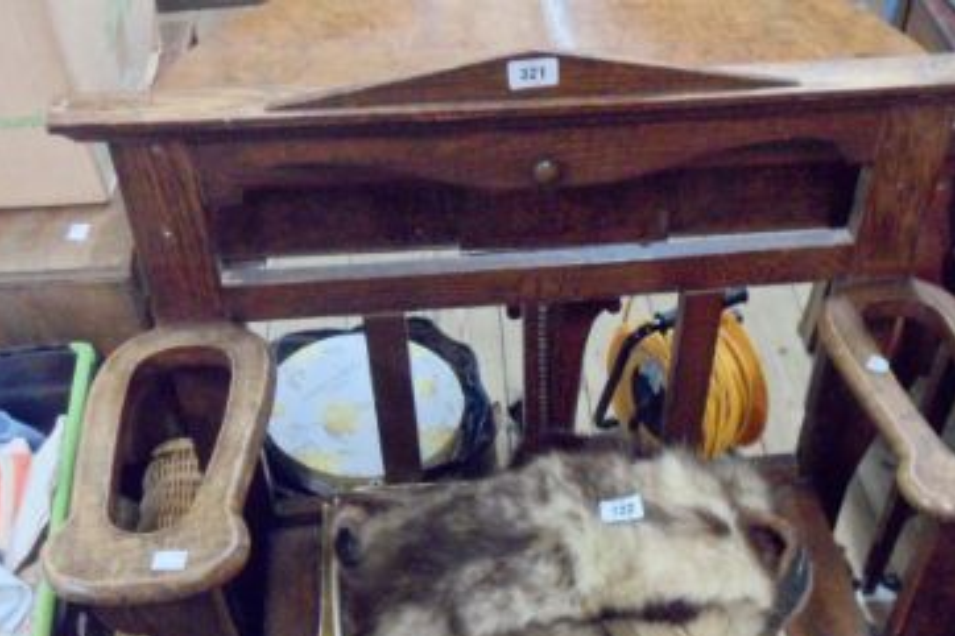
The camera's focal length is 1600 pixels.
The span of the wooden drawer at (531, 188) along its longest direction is 1.9 feet.
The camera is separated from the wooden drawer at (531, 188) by 4.6 feet.
